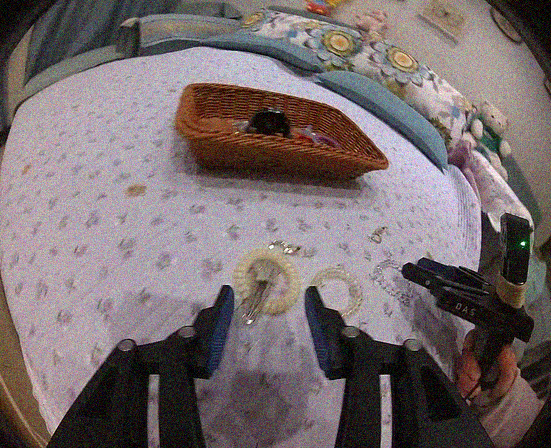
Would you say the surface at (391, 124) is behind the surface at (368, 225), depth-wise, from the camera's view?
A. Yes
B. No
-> A. Yes
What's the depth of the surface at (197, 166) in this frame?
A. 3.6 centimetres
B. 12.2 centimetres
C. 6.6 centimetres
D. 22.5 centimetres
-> D. 22.5 centimetres
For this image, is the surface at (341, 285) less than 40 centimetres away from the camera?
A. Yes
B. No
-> A. Yes
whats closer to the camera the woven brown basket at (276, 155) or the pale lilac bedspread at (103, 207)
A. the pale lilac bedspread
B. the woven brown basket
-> A. the pale lilac bedspread
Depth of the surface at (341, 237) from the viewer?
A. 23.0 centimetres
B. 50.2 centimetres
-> A. 23.0 centimetres
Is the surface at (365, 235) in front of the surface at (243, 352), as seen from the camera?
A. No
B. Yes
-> A. No
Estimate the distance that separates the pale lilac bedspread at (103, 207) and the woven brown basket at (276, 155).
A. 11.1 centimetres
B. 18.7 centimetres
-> B. 18.7 centimetres
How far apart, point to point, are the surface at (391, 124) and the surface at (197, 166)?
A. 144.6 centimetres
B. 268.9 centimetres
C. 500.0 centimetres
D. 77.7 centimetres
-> D. 77.7 centimetres
